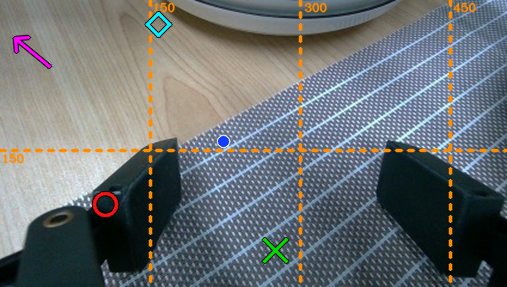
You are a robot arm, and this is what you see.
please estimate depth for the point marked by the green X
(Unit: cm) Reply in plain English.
In this image, the depth of the point marked by the green X is roughly 9.3 cm.
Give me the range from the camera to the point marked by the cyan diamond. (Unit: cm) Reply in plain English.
Looking through the camera, the point marked by the cyan diamond is about 15.0 cm away.
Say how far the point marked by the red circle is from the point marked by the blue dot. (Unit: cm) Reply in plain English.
The actual distance between the point marked by the red circle and the point marked by the blue dot is close to 5.8 cm.
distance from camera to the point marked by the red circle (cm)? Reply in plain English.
The camera's distance to the point marked by the red circle comes out to 6.1 cm.
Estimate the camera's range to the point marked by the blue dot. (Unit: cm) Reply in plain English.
The camera sees the point marked by the blue dot at a depth of 11.3 cm.
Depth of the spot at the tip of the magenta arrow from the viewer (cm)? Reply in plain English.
From the look of it, the spot at the tip of the magenta arrow is 14.2 cm from the camera.
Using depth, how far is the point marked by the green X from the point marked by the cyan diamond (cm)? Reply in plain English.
The point marked by the green X and the point marked by the cyan diamond sit about 13.7 cm from each other.
